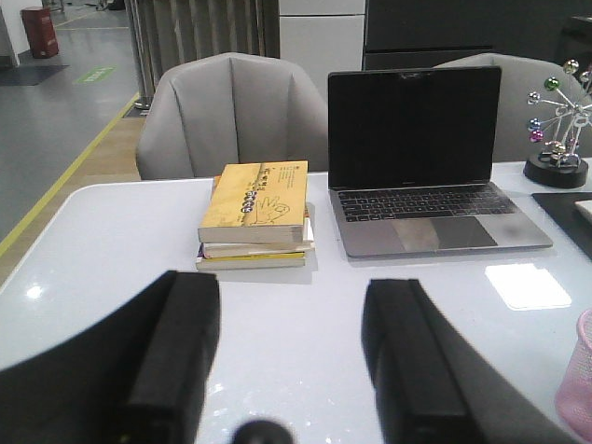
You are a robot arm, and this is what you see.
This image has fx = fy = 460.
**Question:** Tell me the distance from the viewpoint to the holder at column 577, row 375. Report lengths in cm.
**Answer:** 41.9 centimeters

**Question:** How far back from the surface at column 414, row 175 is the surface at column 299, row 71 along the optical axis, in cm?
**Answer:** 30.8 centimeters

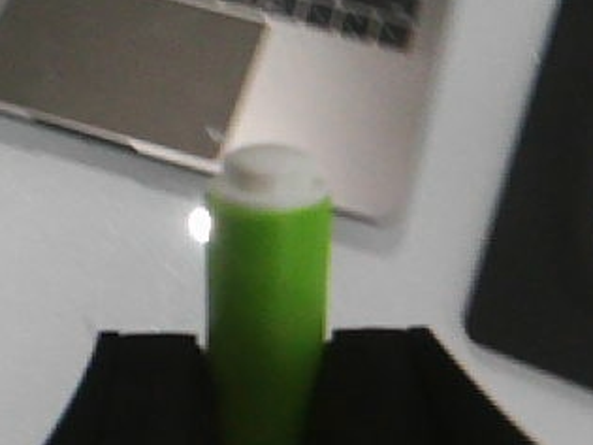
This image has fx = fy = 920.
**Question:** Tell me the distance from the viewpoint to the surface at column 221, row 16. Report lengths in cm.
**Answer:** 46.9 centimeters

